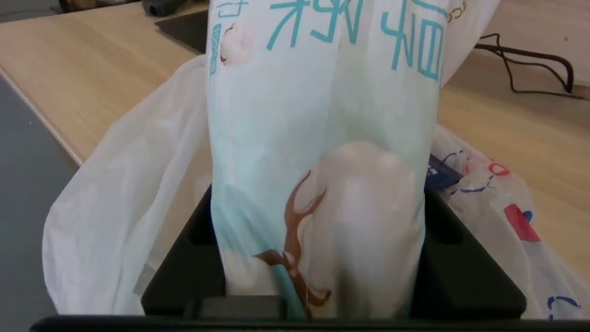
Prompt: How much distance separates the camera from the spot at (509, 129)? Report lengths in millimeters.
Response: Measured from the camera, the spot at (509, 129) is 311 mm away.

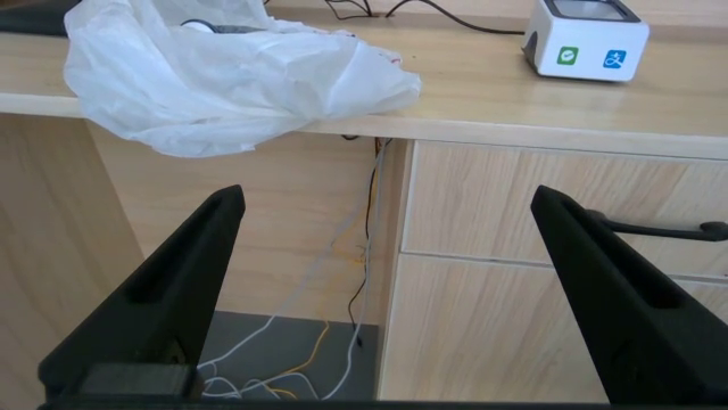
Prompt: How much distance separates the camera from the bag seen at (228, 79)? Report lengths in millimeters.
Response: Measured from the camera, the bag seen at (228, 79) is 232 mm away.

